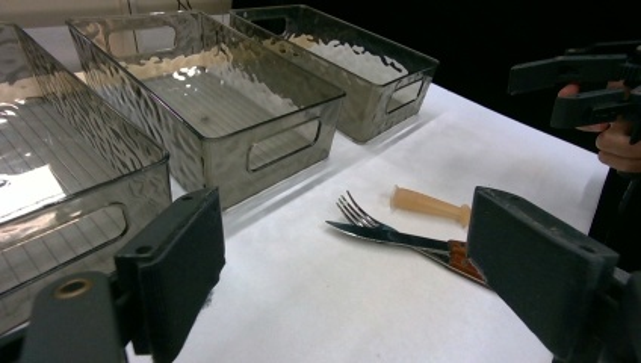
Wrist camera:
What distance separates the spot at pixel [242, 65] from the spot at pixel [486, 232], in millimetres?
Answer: Roughly 383 millimetres in a straight line.
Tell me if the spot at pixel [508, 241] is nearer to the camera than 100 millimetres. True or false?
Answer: true
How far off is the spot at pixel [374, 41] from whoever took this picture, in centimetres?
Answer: The camera is 48.7 centimetres from the spot at pixel [374, 41].
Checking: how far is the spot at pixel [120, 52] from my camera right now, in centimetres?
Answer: It's about 38.9 centimetres away.
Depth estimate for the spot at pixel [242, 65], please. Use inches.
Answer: The camera is 16.0 inches from the spot at pixel [242, 65].
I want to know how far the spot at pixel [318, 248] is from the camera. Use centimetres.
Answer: The camera is 26.2 centimetres from the spot at pixel [318, 248].
